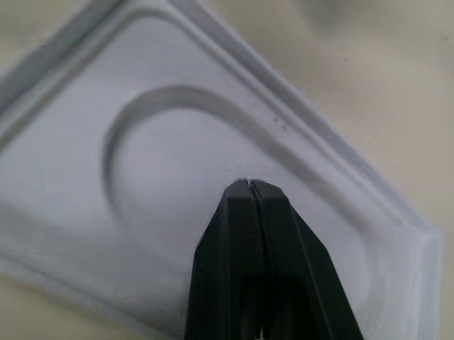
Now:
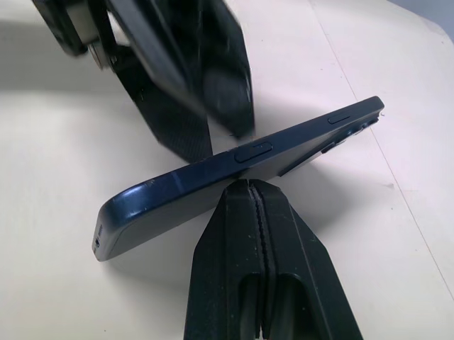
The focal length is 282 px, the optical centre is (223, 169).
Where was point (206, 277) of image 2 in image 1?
on the gripper
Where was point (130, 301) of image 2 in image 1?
out of view
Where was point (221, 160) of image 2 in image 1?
moved
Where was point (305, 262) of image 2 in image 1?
on the gripper
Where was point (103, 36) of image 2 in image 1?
out of view
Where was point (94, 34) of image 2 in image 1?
out of view
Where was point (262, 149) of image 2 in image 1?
moved
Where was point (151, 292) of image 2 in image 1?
out of view
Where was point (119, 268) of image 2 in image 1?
out of view
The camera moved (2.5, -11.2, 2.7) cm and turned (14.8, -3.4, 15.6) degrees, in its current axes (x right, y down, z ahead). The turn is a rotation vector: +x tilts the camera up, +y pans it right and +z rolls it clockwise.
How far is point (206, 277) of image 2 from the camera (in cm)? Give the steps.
Same point in image 1: it moves with the camera, so can't triangulate
Depth ≈ 5.8 cm
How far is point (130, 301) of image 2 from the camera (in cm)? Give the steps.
Same point in image 1: out of view, so can't triangulate
Depth ≈ 12.8 cm
